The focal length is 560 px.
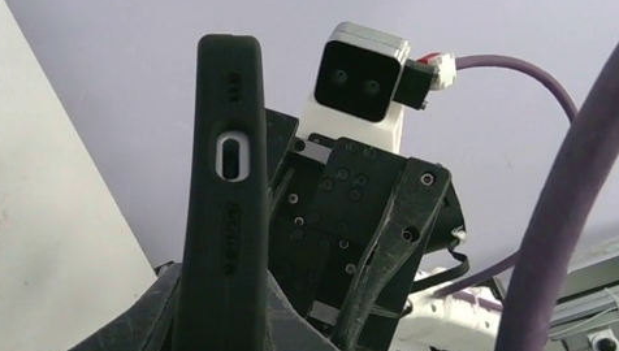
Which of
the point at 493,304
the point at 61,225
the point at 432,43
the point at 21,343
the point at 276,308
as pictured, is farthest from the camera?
the point at 432,43

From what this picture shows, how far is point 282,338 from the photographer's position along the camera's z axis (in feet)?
0.300

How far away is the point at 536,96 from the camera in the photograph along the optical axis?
0.858 meters

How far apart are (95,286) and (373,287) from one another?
1.584ft

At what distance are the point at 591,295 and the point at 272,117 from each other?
778 millimetres

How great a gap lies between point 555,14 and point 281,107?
1.266ft

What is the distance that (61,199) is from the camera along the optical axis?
62.3 centimetres

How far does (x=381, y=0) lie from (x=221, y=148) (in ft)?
2.376

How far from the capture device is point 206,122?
0.091m

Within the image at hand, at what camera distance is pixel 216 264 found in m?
0.079

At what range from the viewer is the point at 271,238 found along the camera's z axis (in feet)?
0.947

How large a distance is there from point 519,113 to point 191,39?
0.483 metres

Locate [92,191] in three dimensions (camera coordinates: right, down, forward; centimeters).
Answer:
(-28.1, 2.1, 70.4)

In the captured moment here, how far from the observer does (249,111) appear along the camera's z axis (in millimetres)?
93

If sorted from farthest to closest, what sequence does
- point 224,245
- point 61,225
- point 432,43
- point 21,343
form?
1. point 432,43
2. point 61,225
3. point 21,343
4. point 224,245

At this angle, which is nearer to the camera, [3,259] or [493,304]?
[3,259]

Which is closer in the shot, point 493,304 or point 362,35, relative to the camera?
point 362,35

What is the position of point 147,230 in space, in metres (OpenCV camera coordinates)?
(-0.245, 0.083, 0.825)

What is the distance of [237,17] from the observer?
0.752m

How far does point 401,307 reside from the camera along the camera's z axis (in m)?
0.275

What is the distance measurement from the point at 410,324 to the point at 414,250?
8.71 inches

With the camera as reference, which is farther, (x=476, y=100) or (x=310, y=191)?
(x=476, y=100)

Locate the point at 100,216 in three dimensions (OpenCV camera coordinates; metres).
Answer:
(-0.270, 0.053, 0.700)
